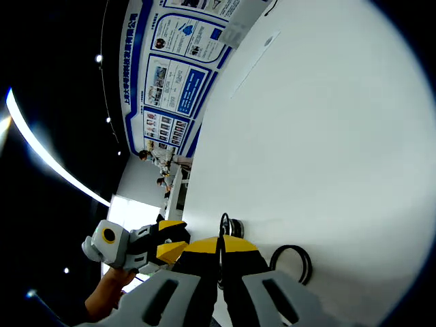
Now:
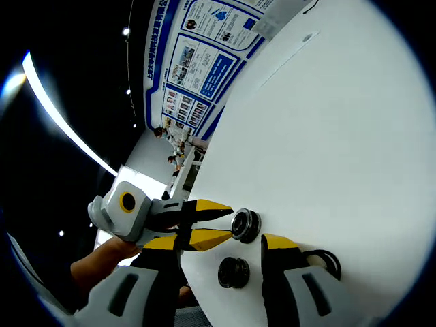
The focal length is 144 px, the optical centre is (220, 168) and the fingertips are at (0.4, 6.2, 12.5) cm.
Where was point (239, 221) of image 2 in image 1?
[223, 229]
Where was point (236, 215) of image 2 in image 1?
[221, 225]
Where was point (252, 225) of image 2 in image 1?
[235, 231]
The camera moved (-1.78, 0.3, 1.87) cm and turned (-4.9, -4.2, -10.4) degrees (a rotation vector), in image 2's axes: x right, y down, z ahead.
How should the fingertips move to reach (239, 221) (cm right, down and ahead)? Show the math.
Match in image 1: (223, 229)
Lens distortion: small
With the camera's turn undone = (223, 229) rotated by (4.9, 4.2, 10.4) degrees = (224, 216)
Shift in x = 224 - 239 = -15 px
Pixels from centre = 224 - 220 = 4 px
Depth = (focal length · move right - pixels from centre · move ahead) / shift = (144 · (-1.78) - 4 · 1.87) / (-15) = (-256.32 - 7.48) / (-15) = -263.8 / (-15) = 17.6 cm
Right of the camera ≈ 2.4 cm
Down from the camera ≈ 6.7 cm
From the fingertips = (right, down, depth) - fingertips = (2.4, 6.7, 17.6) - (0.4, 6.2, 12.5) = (2.0, 0.5, 5.1) cm
Between the fingers? no
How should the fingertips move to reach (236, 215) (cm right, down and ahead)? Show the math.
Match in image 1: (221, 225)
Lens distortion: small
With the camera's turn undone = (221, 225) rotated by (4.9, 4.2, 10.4) degrees = (222, 211)
Shift in x = 222 - 236 = -14 px
Pixels from centre = 222 - 220 = 2 px
Depth = (focal length · move right - pixels from centre · move ahead) / shift = (144 · (-1.78) - 2 · 1.87) / (-14) = (-256.32 - 3.74) / (-14) = -260.06 / (-14) = 18.6 cm
Right of the camera ≈ 2.1 cm
Down from the camera ≈ 6.3 cm
From the fingertips = (right, down, depth) - fingertips = (2.1, 6.3, 18.6) - (0.4, 6.2, 12.5) = (1.7, 0.1, 6.1) cm
Between the fingers? no
